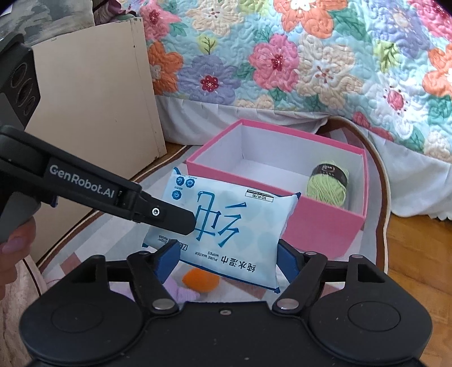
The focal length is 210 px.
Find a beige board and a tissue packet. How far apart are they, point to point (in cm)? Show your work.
Beige board: at (96, 110), depth ≈ 35.1 cm
Tissue packet: at (240, 222), depth ≈ 15.5 cm
Difference in the image plane ≈ 34.0 cm
Depth difference = 35.1 − 15.5 = 19.6 cm
Straight-line distance = √(difference in the image plane² + depth difference²) = √(34.0² + 19.6²) = 39.2 cm
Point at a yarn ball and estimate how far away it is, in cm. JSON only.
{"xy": [324, 187], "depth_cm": 33.7}
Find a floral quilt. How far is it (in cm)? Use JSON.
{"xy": [372, 63], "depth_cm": 26.6}
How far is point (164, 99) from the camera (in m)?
0.54
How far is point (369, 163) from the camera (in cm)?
37.5
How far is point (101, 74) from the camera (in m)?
0.32
